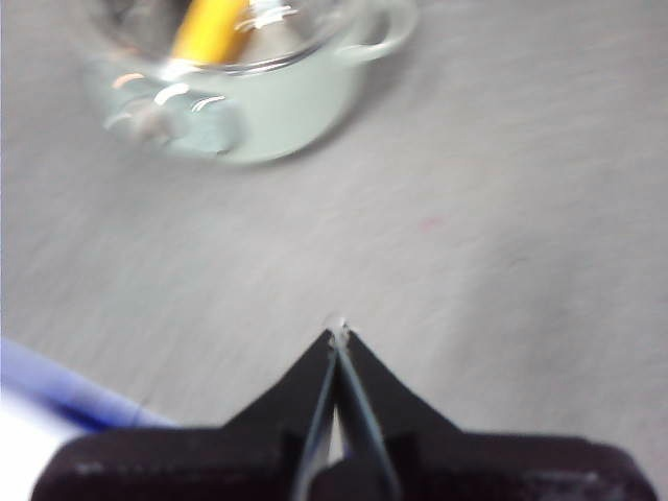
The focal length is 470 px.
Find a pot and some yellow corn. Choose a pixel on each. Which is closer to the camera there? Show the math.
Pot: at (261, 103), depth ≈ 35.5 cm
Yellow corn: at (209, 27), depth ≈ 40.3 cm
Compare the depths: 35.5 < 40.3
Closer to the camera: pot
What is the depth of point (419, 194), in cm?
45.9
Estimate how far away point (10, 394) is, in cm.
36.8
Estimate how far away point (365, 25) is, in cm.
37.1
